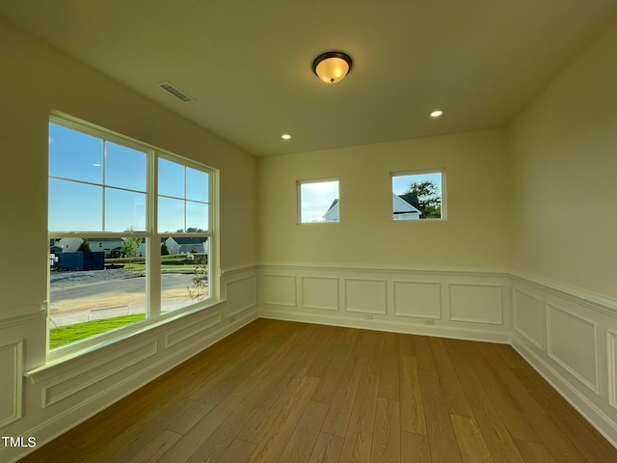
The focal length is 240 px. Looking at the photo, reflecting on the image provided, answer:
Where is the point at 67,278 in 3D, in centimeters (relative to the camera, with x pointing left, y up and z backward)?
(188, -36, -189)

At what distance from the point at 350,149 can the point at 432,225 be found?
163 centimetres

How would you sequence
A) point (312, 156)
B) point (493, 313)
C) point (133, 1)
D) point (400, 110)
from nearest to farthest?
point (133, 1) < point (400, 110) < point (493, 313) < point (312, 156)

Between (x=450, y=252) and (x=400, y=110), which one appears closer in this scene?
(x=400, y=110)

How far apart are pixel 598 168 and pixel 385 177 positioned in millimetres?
2095

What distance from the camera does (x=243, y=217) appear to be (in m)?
3.87

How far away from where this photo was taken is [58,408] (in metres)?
1.72

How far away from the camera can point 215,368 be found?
2.56 m

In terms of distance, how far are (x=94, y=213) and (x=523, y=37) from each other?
3.51 m

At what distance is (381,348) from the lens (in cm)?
298

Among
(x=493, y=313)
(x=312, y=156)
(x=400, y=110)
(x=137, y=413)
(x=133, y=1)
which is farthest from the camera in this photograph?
(x=312, y=156)

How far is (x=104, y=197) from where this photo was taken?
212 cm

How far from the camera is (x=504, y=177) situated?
10.3ft

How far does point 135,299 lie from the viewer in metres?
2.37

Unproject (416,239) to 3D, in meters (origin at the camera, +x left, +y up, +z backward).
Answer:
(-1.54, -0.12, -3.45)

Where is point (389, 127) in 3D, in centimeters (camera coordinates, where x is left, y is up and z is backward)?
(-104, 132, -308)

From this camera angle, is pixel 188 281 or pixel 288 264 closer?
pixel 188 281

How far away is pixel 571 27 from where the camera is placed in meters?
1.59

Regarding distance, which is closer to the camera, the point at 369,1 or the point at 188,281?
the point at 369,1

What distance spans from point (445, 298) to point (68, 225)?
13.4 feet

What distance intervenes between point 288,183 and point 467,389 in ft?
11.2

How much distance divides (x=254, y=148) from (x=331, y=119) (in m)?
1.42

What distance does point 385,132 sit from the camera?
127 inches
